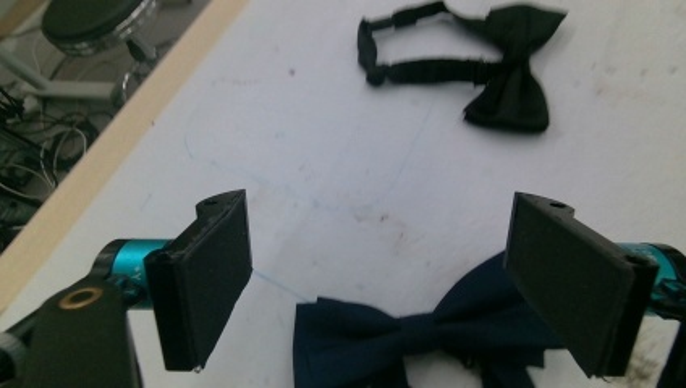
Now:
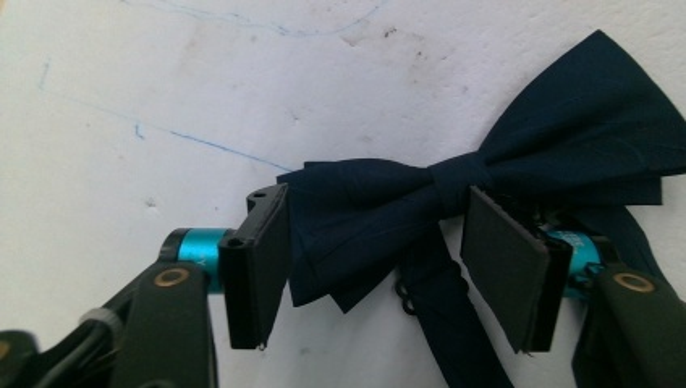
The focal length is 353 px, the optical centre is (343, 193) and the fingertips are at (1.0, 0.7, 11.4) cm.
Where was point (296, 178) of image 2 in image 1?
[310, 308]
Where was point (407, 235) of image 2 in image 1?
[378, 363]
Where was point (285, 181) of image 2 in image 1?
[301, 309]
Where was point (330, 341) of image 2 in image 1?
out of view
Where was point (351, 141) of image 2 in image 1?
[351, 286]
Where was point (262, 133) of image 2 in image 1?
[291, 270]
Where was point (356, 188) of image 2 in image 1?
[350, 323]
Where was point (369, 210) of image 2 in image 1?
[355, 340]
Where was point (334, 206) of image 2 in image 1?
[331, 333]
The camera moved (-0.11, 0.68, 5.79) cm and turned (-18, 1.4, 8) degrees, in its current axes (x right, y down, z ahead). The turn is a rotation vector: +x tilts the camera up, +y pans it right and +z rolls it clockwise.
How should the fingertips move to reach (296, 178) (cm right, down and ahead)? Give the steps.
Match in image 1: (310, 308)
Lens distortion: small
With the camera's turn undone = (310, 308) rotated by (18, -1.4, -8) degrees = (311, 198)
Disparity in y = 198 - 178 = 20 px
Pixels from centre = 198 - 193 = 5 px
Depth = (focal length * move down - pixels from centre * move ahead) / disparity = (353 * 0.68 - 5 * 5.79) / 20 = (240.04 - 28.95) / 20 = 211.09 / 20 = 10.6 cm
Right of the camera = (x - centre x) * depth / focal length = (296 - 343) * 10.6 / 353 = -1.4 cm
Down from the camera = (y - centre y) * depth / focal length = (178 - 193) * 10.6 / 353 = -0.5 cm
Offset = (right, down, depth) - fingertips = (-1.4, -0.5, 10.6) - (1.0, 0.7, 11.4) = (-2.4, -1.2, -0.8) cm
Would closing now pinch that exact spot? maybe
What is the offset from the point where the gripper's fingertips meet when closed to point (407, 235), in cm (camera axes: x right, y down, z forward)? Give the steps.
Match in image 1: (378, 363)
Lens distortion: small
With the camera's turn undone = (378, 363) rotated by (18, -1.4, -8) degrees = (380, 236)
Disparity in x = 380 - 407 = -27 px
Pixels from centre = 380 - 343 = 37 px
Depth = (focal length * move right - pixels from centre * move ahead) / disparity = (353 * (-0.11) - 37 * 5.79) / (-27) = (-38.83 - 214.23) / (-27) = -253.06 / (-27) = 9.4 cm
Right of the camera = (x - centre x) * depth / focal length = (407 - 343) * 9.4 / 353 = 1.7 cm
Down from the camera = (y - centre y) * depth / focal length = (235 - 193) * 9.4 / 353 = 1.1 cm
Offset = (right, down, depth) - fingertips = (1.7, 1.1, 9.4) - (1.0, 0.7, 11.4) = (0.7, 0.4, -2.0) cm
Would closing now pinch that exact spot? yes
